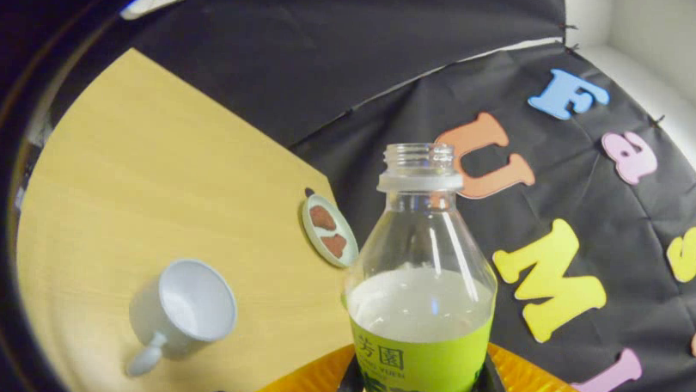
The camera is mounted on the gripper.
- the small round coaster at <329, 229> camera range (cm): 73.9
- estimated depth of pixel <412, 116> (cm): 90.3
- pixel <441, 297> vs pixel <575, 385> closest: pixel <441, 297>
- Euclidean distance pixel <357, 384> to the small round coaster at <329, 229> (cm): 63.8
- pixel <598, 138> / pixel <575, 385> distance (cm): 95.5
